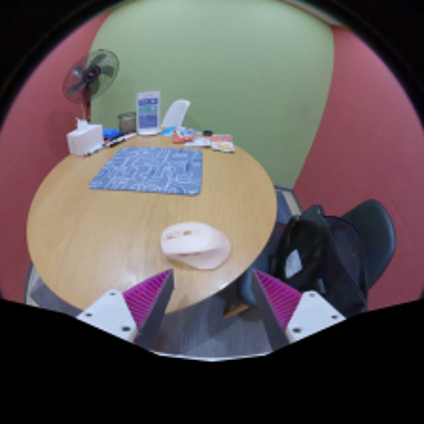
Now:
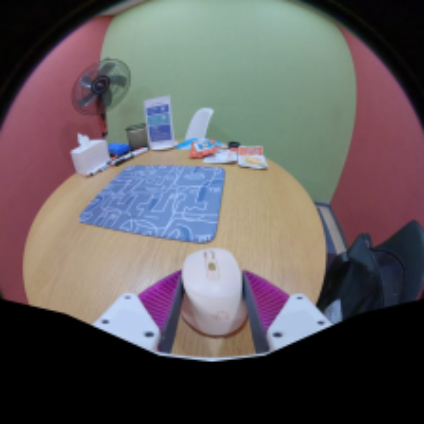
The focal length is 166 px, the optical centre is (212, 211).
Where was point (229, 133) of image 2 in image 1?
[202, 123]
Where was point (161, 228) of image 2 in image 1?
[162, 187]
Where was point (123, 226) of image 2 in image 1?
[133, 187]
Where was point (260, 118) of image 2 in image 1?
[230, 110]
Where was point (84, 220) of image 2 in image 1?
[95, 187]
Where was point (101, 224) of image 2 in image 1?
[112, 188]
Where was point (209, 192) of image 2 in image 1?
[192, 165]
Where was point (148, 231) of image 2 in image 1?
[153, 189]
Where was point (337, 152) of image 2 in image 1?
[302, 142]
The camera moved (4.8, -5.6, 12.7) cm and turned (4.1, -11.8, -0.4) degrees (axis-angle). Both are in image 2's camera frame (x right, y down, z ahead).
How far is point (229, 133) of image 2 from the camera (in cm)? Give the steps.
Same point in image 1: (202, 123)
Lens distortion: too large to triangulate
Estimated depth ~ 122.4 cm
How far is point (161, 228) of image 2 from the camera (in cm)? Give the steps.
Same point in image 1: (162, 187)
Lens distortion: small
Corrected for the turn = (162, 187) rotated by (-4.1, 11.8, 0.4) degrees = (198, 200)
Disparity in x = 198 - 161 = 37 px
Pixels from centre = 198 - 212 = -14 px
Depth = (focal length * move right - pixels from centre * move ahead) / disparity = (166 * 4.8 - (-14) * 12.7) / 37 = (796.8 - (-177.8)) / 37 = 974.6 / 37 = 26.3 cm
